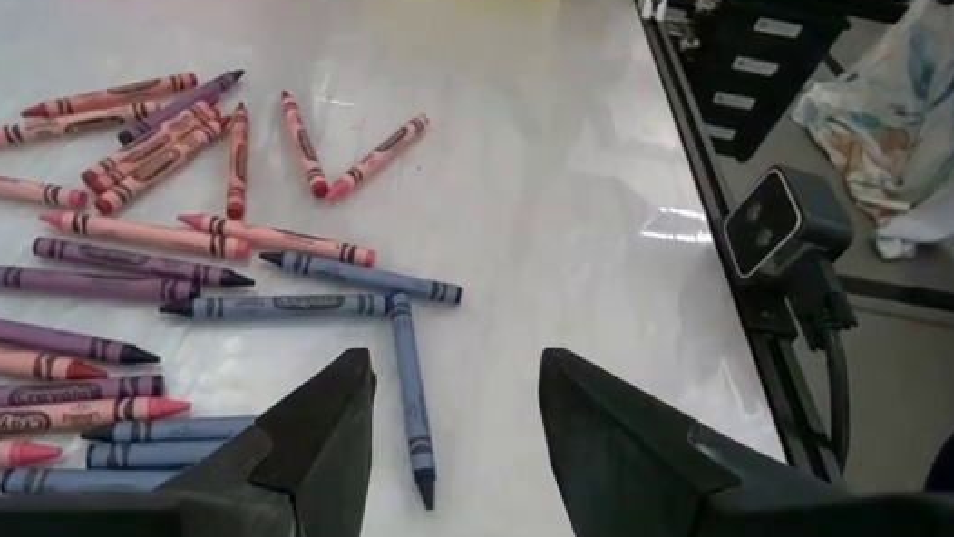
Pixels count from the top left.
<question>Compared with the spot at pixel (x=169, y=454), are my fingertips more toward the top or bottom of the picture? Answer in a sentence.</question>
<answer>The fingertips are nearer the top of the picture than the spot at pixel (x=169, y=454).</answer>
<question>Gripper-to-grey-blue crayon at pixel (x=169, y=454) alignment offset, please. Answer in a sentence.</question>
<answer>You'd go 8.9 cm left and 6.8 cm down.</answer>
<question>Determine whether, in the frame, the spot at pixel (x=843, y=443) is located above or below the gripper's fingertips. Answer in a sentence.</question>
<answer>In the frame, the spot at pixel (x=843, y=443) is below the gripper's fingertips.</answer>
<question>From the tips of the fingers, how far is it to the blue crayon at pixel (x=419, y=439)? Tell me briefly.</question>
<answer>About 11.3 cm straight-line.</answer>
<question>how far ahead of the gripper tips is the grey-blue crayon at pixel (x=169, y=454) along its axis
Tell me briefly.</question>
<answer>6.9 cm in the pointing direction.</answer>
